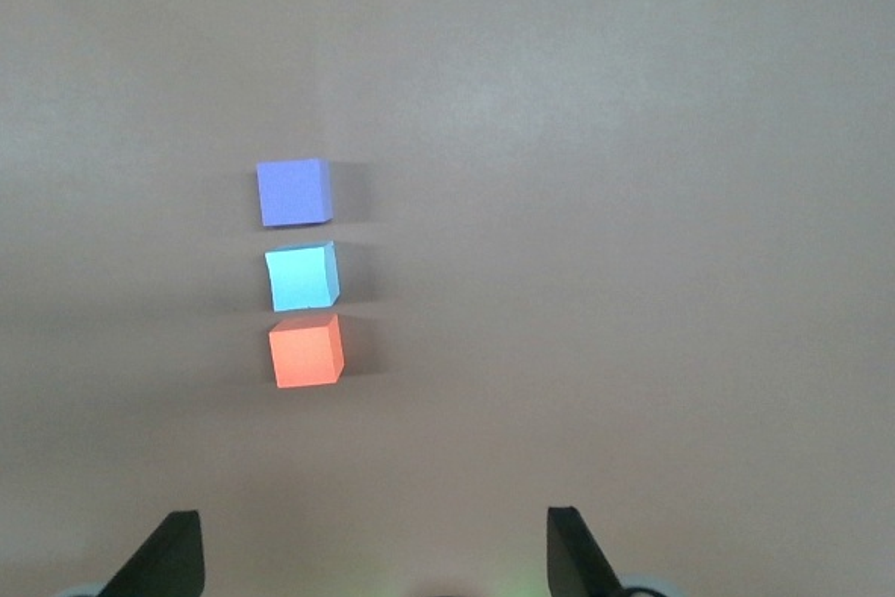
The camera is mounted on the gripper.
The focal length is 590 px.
**Along the gripper's pointing direction, how far is the fingertip plane from the sky-blue block near (x=305, y=279)? Round it.**
17 inches

**How much does the wrist need to advance for the fingertips to be even with the orange block near (x=305, y=344)? Round it.**
17 inches

**how to center the jaws on the sky-blue block near (x=305, y=279)? left or right, up or down, how much
Round it.**
4 inches to the left and 1 inch up

**Determine whether the orange block near (x=305, y=344) is positioned to the right of the gripper in the frame. Write 1 for yes and 0 for no.**
0

